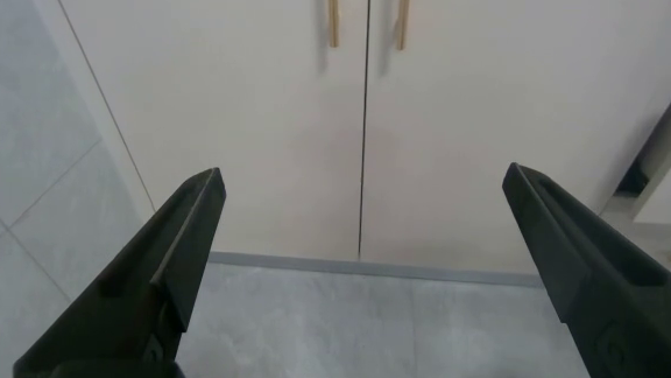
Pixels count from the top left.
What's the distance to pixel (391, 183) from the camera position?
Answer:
Roughly 25.0 inches.
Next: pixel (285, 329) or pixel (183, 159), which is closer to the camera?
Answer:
Pixel (183, 159).
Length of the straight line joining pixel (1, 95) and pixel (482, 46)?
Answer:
Roughly 24.0 inches.
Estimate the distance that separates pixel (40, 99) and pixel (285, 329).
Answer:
Roughly 22.9 inches.
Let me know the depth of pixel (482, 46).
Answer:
Roughly 18.8 inches.
